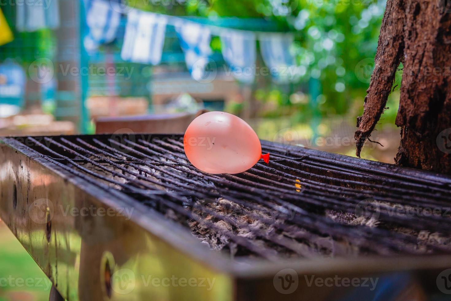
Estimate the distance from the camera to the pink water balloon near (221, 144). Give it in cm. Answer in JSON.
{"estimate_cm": 62.3}
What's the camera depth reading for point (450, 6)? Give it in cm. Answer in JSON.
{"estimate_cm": 59.9}
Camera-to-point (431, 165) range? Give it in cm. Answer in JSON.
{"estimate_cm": 63.3}
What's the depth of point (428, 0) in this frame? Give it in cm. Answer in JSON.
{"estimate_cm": 60.9}
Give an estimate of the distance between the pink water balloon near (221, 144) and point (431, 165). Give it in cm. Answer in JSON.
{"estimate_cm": 22.1}
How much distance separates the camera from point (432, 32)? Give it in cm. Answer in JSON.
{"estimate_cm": 60.7}
